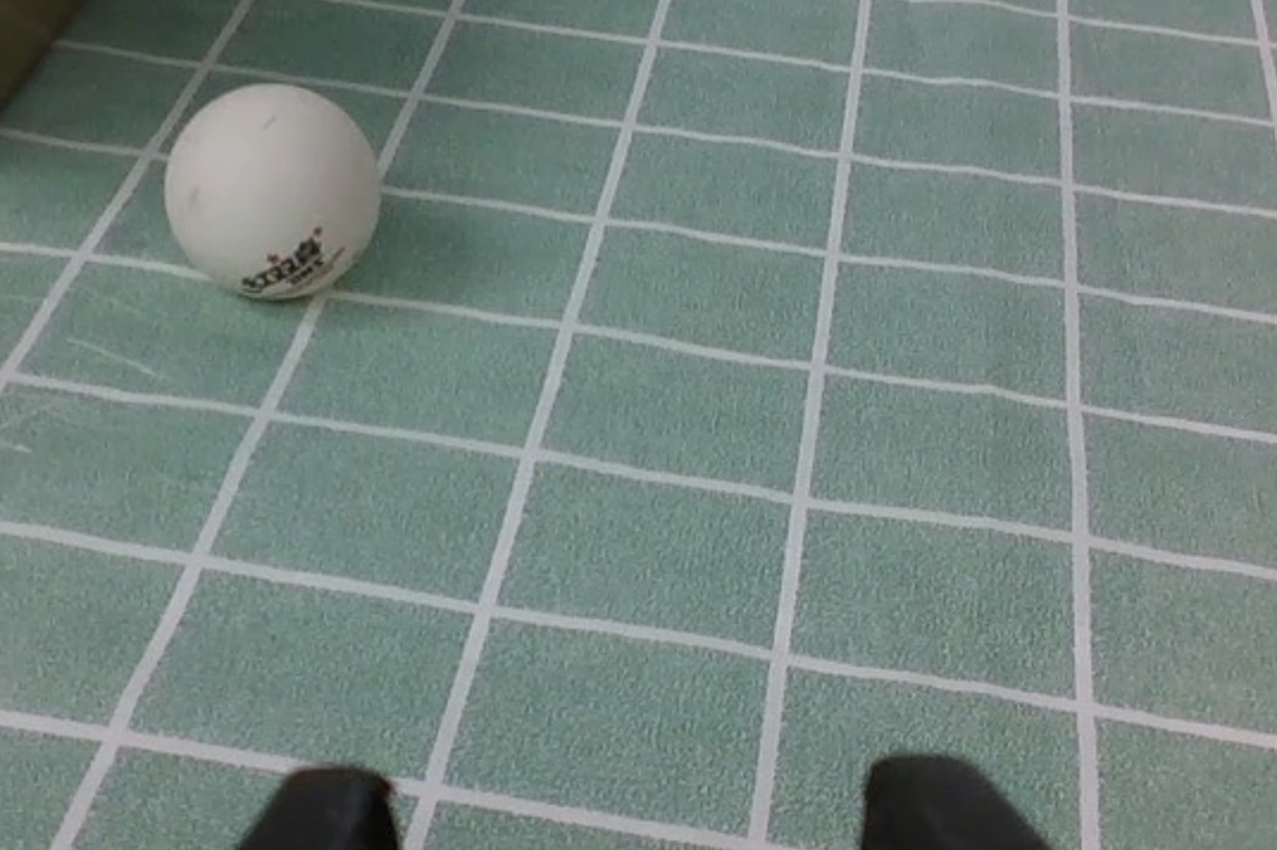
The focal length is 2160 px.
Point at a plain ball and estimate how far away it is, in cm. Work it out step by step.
Position in the image: (270, 196)
Opposite edges: (165, 191), (380, 191)
Size in the image = 380 − 165 = 215 px
Actual size ≈ 3.9 cm
Depth = focal length × actual size / size in the image = 2160 × 3.9 / 215 = 39.2 cm
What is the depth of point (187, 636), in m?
0.340
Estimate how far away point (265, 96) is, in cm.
40.0
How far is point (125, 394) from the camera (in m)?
0.387
